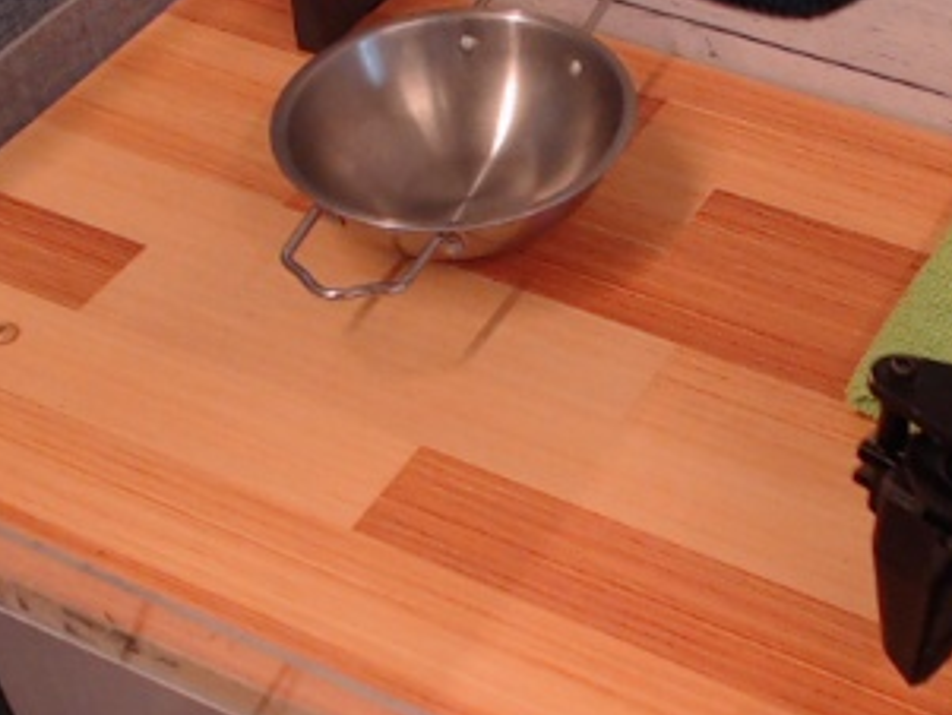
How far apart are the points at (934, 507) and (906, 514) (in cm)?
0.5
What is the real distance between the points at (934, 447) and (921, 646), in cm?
4.5
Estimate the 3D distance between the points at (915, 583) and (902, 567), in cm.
0.4
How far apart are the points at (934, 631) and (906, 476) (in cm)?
4.0
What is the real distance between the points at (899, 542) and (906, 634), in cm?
2.5
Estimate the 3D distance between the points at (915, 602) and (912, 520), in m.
0.02
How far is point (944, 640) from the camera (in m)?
0.40
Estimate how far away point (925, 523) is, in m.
0.36
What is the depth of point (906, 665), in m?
0.39
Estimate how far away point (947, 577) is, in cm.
37.8
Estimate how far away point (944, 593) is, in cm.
38.1
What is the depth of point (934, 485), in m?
0.36
